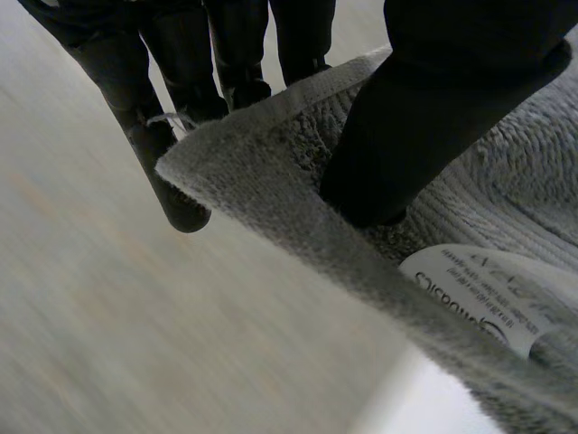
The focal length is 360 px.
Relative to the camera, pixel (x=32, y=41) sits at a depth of 54 cm.
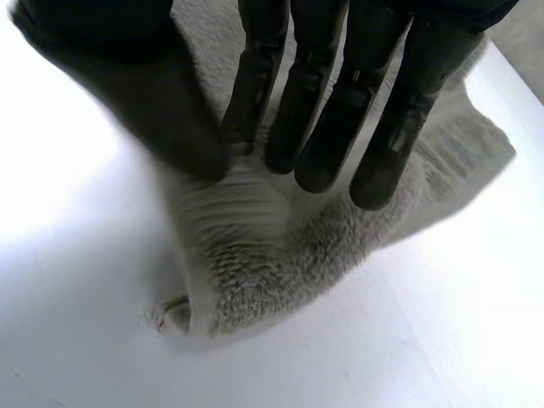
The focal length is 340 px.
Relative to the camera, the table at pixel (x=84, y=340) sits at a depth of 13 cm.
